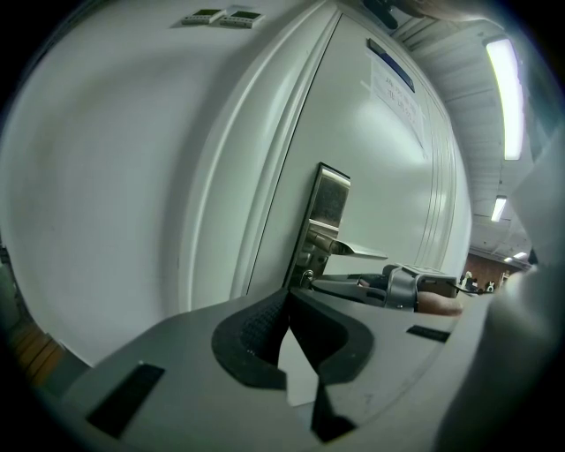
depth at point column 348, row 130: 22.2 cm
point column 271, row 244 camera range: 21.4 cm
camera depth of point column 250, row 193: 18.4 cm
